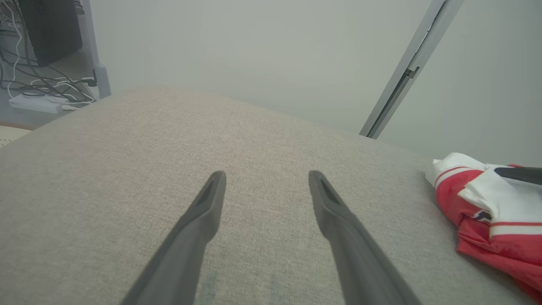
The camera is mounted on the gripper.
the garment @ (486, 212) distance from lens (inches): 8.1
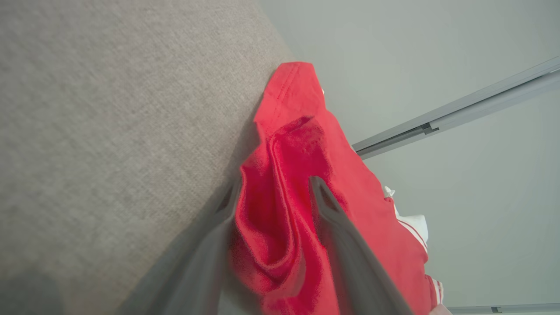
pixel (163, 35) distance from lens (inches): 4.4
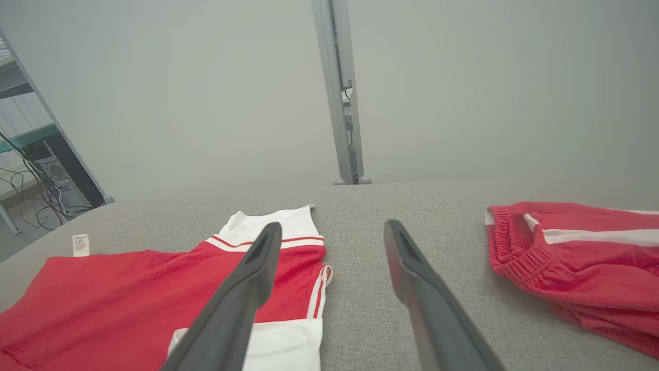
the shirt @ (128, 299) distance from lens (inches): 10.5
